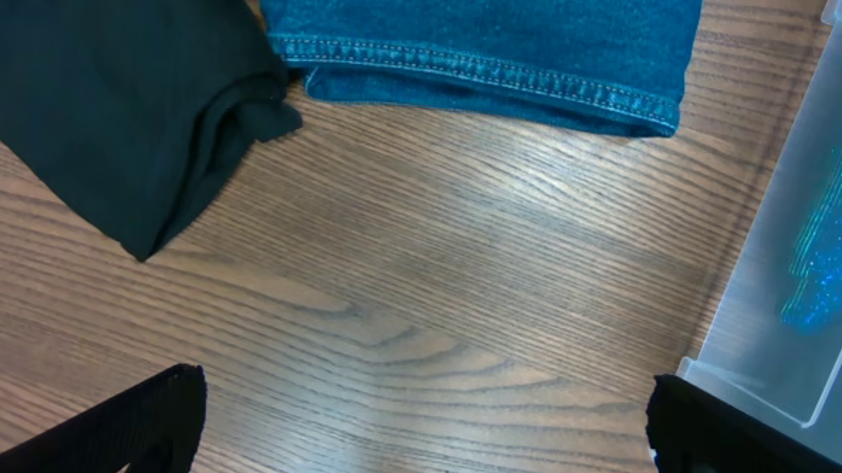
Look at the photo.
**For the fingertips to meet the dark cloth near (104, 100), what sideways, vertical and forward/back shift is required?**
15.4 centimeters to the left, 3.1 centimeters up, 15.3 centimeters forward

